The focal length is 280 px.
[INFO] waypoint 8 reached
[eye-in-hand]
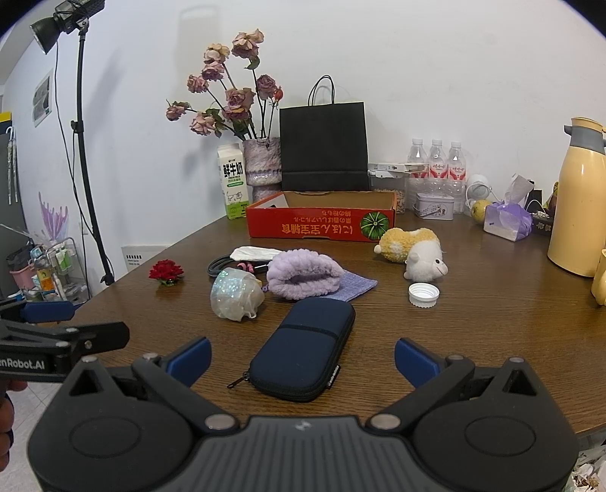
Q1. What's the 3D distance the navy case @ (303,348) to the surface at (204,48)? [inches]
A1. About 44in.

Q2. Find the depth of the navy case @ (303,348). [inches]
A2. About 10in.

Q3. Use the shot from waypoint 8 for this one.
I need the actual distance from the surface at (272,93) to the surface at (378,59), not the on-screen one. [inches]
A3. About 14in.

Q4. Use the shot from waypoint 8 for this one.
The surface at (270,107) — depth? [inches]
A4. About 33in.

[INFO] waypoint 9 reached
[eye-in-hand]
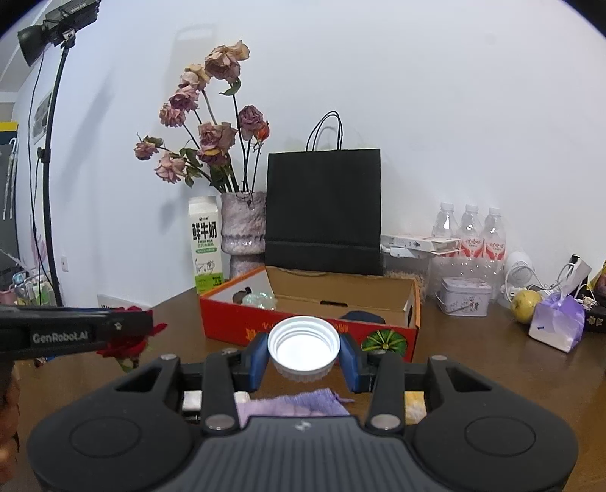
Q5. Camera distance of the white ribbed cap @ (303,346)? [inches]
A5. About 5in.

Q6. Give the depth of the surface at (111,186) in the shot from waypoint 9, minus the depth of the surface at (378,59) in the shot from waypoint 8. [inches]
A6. 9in.

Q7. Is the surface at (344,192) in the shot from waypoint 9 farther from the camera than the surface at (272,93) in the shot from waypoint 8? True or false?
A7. False.

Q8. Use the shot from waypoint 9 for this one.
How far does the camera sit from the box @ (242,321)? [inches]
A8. About 16in.

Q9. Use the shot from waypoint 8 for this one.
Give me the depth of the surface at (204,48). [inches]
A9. About 30in.

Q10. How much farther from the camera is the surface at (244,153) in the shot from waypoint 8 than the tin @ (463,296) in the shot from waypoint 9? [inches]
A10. 12in.

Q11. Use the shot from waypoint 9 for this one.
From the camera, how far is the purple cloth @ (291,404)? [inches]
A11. About 11in.

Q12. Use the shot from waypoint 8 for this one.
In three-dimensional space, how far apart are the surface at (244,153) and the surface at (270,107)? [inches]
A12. About 8in.

